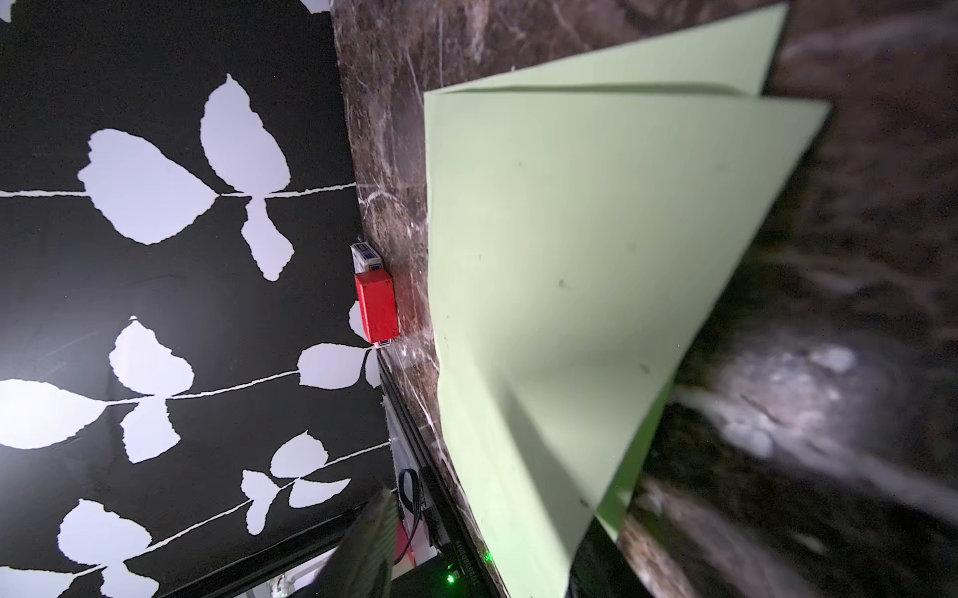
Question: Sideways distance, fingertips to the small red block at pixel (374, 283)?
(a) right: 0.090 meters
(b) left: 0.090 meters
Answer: b

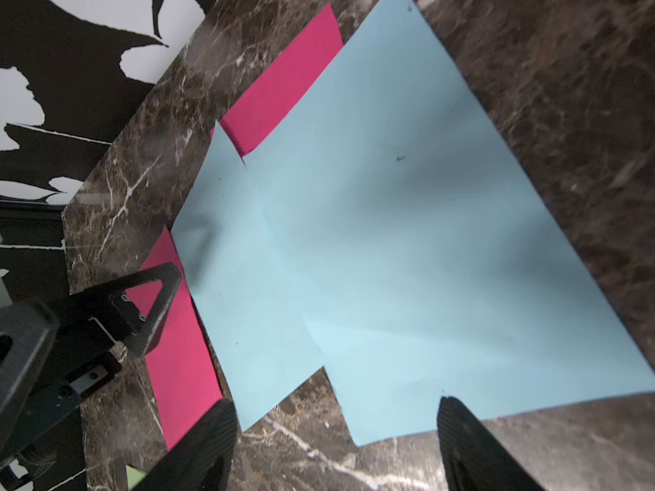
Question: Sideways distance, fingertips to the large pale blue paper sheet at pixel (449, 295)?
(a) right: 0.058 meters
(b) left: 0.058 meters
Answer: a

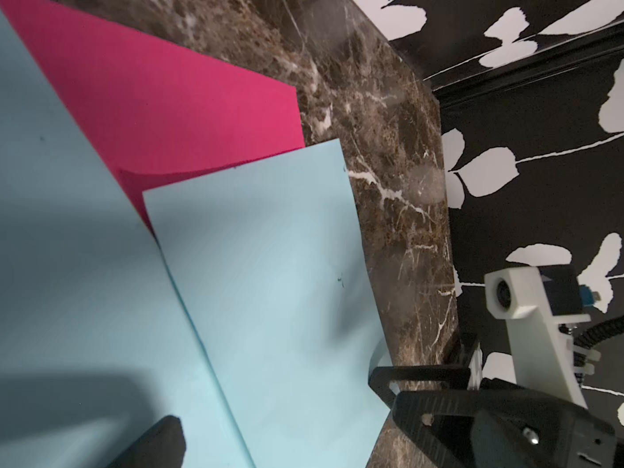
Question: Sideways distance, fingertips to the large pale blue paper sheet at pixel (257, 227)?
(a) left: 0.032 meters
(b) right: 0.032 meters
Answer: a

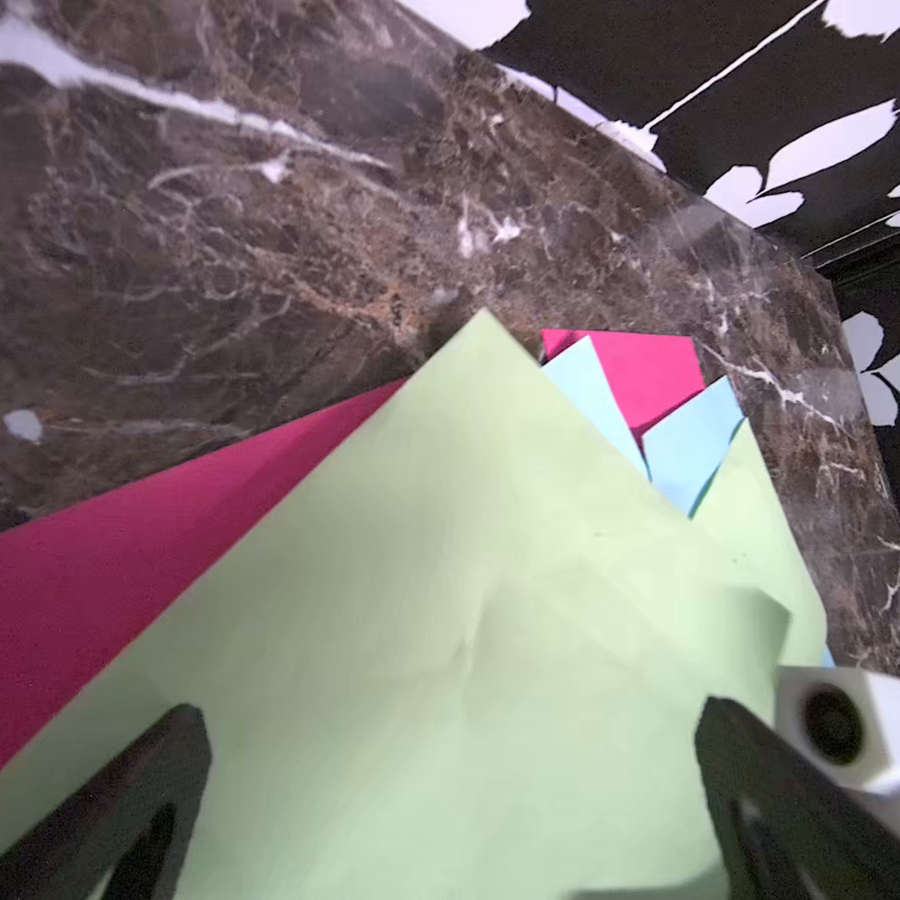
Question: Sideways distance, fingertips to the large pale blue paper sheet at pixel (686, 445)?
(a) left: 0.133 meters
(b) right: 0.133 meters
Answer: b

